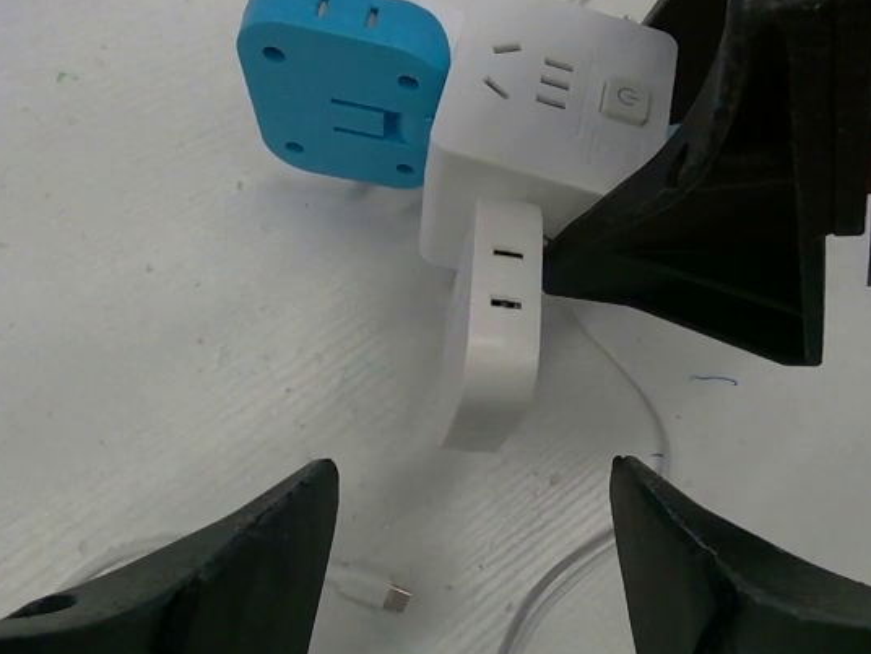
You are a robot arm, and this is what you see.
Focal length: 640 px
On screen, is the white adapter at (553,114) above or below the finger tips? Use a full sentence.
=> In the picture, the white adapter at (553,114) is above the finger tips.
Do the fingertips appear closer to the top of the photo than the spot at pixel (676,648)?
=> Yes.
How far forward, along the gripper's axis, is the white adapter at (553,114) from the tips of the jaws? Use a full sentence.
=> Counting only the direction the gripper points, the white adapter at (553,114) is ahead of the jaw tips by 7.1 cm.
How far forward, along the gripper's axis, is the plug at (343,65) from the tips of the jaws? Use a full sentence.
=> Counting only the direction the gripper points, the plug at (343,65) is ahead of the jaw tips by 8.7 cm.
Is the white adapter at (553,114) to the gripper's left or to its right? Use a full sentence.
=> With respect to the fingers, the white adapter at (553,114) is located on the right.
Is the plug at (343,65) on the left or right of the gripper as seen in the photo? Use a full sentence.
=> The side of the gripper that the plug at (343,65) is on is the left.
